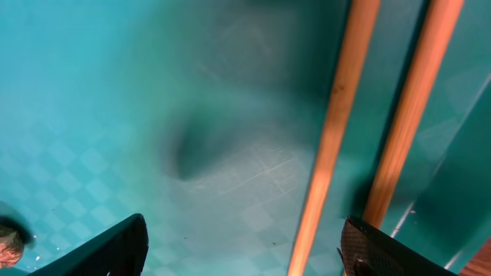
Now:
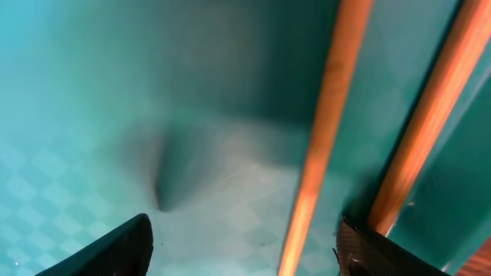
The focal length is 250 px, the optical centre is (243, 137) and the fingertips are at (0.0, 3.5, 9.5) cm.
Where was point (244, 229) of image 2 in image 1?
[258, 228]
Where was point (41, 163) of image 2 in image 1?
[86, 161]
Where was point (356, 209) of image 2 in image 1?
[357, 210]
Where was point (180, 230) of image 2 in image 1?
[200, 225]
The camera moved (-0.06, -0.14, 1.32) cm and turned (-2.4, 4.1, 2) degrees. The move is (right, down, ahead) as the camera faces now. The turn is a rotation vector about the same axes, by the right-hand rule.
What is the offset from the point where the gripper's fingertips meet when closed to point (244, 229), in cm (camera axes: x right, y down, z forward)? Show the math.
Match in image 1: (258, 228)
Lens distortion: small
With the camera's turn undone = (258, 228) rotated by (2.4, -4.1, -2) degrees = (243, 216)
Disparity in y = 216 - 229 = -13 px
Pixels from centre = 216 - 137 = 79 px
Depth = (focal length × move down - pixels from centre × move ahead) / disparity = (250 × (-0.14) - 79 × 1.32) / (-13) = (-35 - 104.28) / (-13) = -139.28 / (-13) = 10.7 cm
Right of the camera = (x - centre x) × depth / focal length = (244 - 243) × 10.7 / 250 = 0.0 cm
Down from the camera = (y - centre y) × depth / focal length = (229 - 137) × 10.7 / 250 = 3.9 cm
From the fingertips = (right, down, depth) - fingertips = (0.0, 3.9, 10.7) - (0.0, 3.5, 9.5) = (0.0, 0.4, 1.2) cm
Would the fingertips close on that exact spot? maybe
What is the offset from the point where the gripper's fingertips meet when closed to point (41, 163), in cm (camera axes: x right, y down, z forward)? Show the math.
Match in image 1: (86, 161)
Lens distortion: small
With the camera's turn undone = (86, 161) rotated by (2.4, -4.1, -2) degrees = (61, 157)
Disparity in x = 61 - 41 = 20 px
Pixels from centre = 61 - 243 = -182 px
Depth = (focal length × move right - pixels from centre × move ahead) / disparity = (250 × (-0.06) - (-182) × 1.32) / 20 = (-15 - (-240.24)) / 20 = 225.24 / 20 = 11.3 cm
Right of the camera ≈ -9.3 cm
Down from the camera ≈ 1.2 cm
From the fingertips = (right, down, depth) - fingertips = (-9.3, 1.2, 11.3) - (0.0, 3.5, 9.5) = (-9.3, -2.3, 1.8) cm
Would the fingertips close on that exact spot? no
